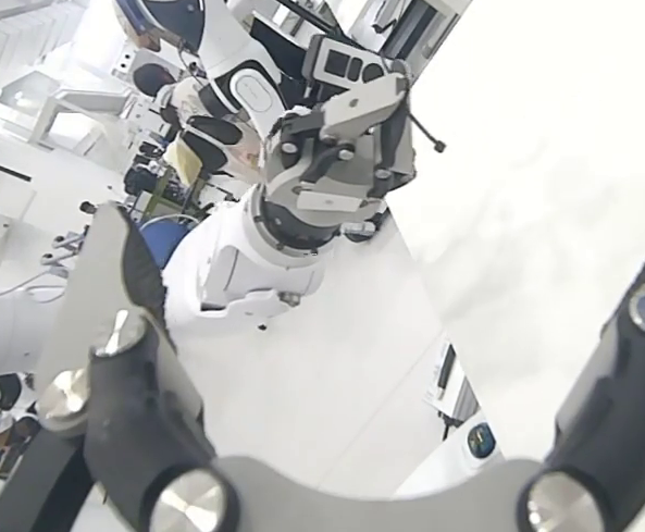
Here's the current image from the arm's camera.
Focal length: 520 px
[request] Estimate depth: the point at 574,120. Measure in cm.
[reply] About 35.0 centimeters from the camera.
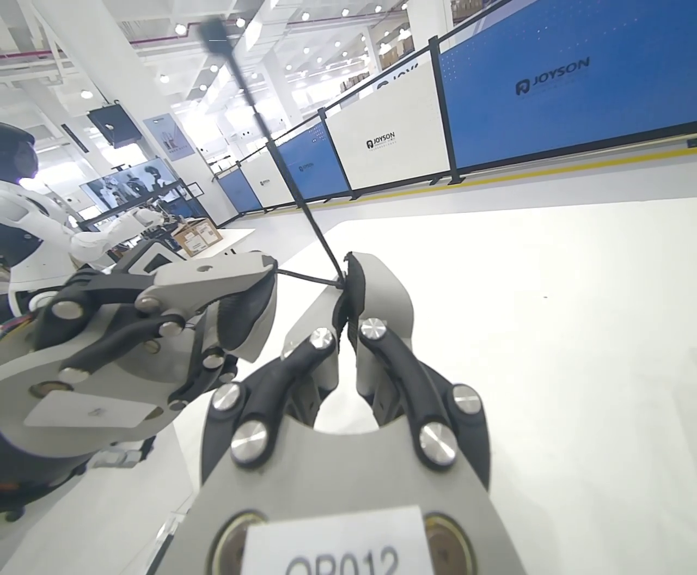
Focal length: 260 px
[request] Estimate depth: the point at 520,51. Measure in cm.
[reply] About 160.2 centimeters from the camera.
